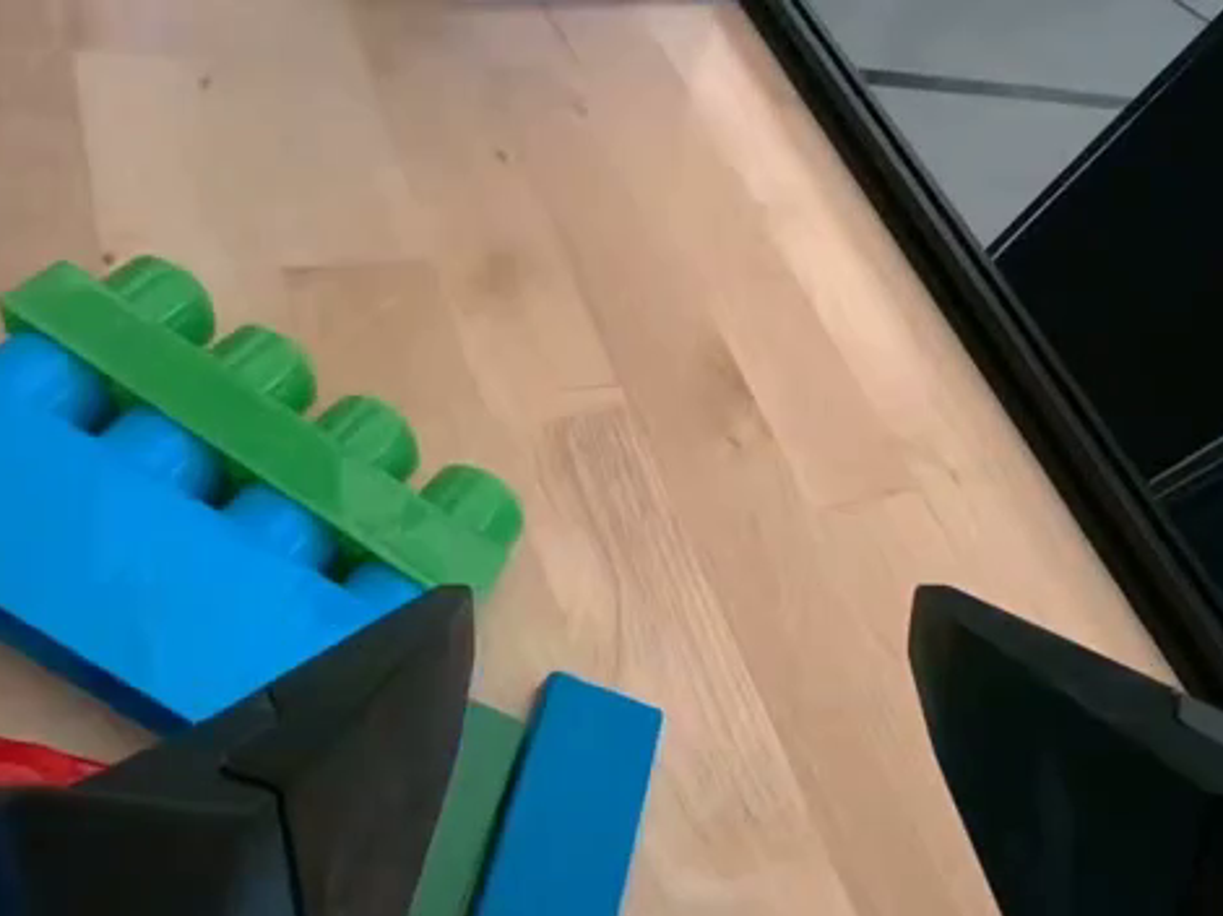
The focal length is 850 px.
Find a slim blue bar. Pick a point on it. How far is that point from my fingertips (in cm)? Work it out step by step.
Where the fingertips would meet: at (699, 619), depth: about 10.9 cm
Slim blue bar: at (552, 886), depth: about 17.7 cm
Forward = object depth - fingertip depth = 17.7 - 10.9 = 6.8 cm
Right of the fingertips: about -2.4 cm
Down from the fingertips: about 6.8 cm
Distance = sqrt(forward^2 + right^2 + down^2) = sqrt(6.8^2 + (-2.4)^2 + 6.8^2) = 9.9 cm
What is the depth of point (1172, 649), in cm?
29.0
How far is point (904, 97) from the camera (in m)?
2.204
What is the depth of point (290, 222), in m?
0.263
